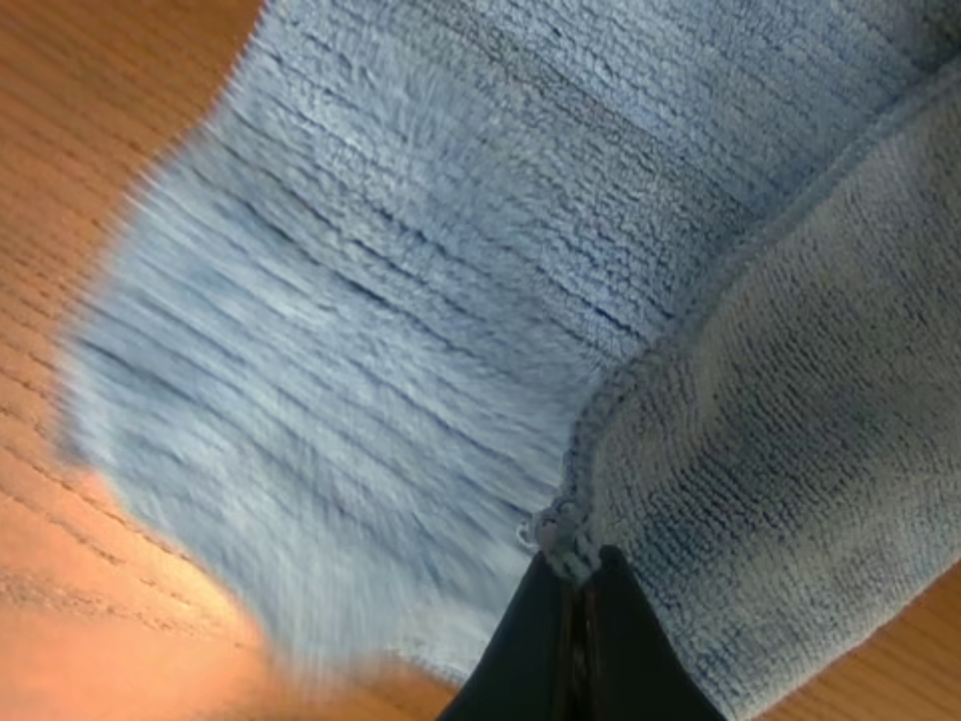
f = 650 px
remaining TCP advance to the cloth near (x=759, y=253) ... 7 cm
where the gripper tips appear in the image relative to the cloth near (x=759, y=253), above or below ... Below
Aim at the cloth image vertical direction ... Up
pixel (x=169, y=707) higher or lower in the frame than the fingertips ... Lower
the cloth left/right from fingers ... 4 cm right
